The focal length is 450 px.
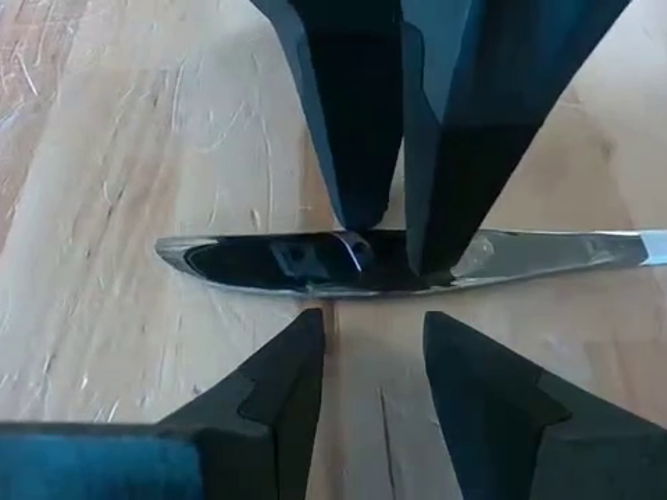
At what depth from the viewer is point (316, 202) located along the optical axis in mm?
129

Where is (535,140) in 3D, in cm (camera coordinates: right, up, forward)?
(6.5, 3.5, 14.5)

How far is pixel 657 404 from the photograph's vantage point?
0.352 ft

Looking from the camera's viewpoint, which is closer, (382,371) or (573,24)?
(573,24)

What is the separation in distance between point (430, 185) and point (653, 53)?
14.6cm

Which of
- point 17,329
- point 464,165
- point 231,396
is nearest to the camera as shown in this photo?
point 231,396

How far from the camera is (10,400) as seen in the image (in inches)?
3.88

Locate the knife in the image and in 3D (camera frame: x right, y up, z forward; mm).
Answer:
[385, 264], at (13, -4, 117)

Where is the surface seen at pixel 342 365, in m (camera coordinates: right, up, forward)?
(0.002, -0.028, 0.107)

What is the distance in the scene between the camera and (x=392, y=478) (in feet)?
0.316

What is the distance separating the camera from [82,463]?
1.36 inches

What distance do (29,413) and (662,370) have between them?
0.492 ft

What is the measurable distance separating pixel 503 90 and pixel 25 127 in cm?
13.6

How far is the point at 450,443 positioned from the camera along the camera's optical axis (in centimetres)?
8.8

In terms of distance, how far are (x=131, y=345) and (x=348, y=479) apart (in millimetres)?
59

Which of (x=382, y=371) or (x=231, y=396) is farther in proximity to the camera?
(x=382, y=371)

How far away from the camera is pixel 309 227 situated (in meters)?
0.125

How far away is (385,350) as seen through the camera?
110 mm
